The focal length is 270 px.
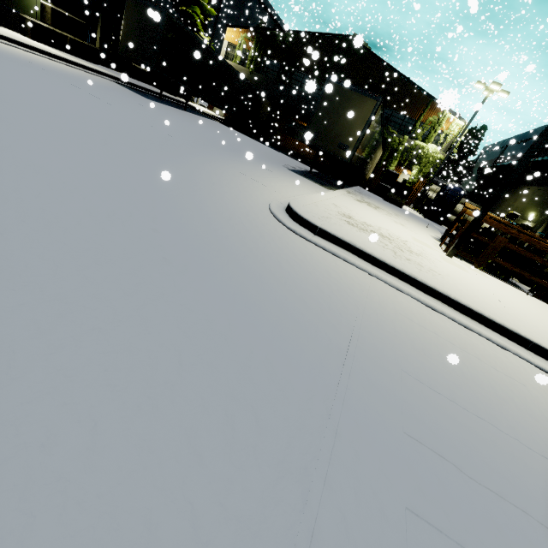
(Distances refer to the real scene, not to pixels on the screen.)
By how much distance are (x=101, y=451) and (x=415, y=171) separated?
94.0 feet

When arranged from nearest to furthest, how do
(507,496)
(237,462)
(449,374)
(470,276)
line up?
1. (237,462)
2. (507,496)
3. (449,374)
4. (470,276)

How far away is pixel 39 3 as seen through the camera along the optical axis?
15.5m

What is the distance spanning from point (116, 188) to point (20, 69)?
8701 millimetres

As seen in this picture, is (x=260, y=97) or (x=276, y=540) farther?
(x=260, y=97)

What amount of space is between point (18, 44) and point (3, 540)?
62.5ft

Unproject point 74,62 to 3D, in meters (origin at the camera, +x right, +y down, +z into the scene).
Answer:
(-10.47, -11.10, 14.35)

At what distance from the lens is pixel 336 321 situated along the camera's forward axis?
127 inches

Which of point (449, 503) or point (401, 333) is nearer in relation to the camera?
point (449, 503)

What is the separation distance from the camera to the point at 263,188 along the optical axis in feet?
25.5

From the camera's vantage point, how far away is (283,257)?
4.21 m

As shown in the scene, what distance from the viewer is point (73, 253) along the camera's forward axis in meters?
2.44

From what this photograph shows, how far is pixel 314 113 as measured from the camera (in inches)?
497

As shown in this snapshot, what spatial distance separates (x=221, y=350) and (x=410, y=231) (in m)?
10.1

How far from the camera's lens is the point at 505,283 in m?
8.84

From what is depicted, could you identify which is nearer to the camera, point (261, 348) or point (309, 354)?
point (261, 348)

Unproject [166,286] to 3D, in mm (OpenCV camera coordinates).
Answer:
(-1000, 115, 2549)

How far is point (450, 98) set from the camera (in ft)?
6.78

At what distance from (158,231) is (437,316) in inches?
180

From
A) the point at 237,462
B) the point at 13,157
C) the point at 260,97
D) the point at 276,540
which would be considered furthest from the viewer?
the point at 260,97

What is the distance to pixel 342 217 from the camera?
741 centimetres

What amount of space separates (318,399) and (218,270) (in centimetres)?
174

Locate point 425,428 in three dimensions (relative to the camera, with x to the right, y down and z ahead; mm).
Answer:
(1274, 1303, 2311)
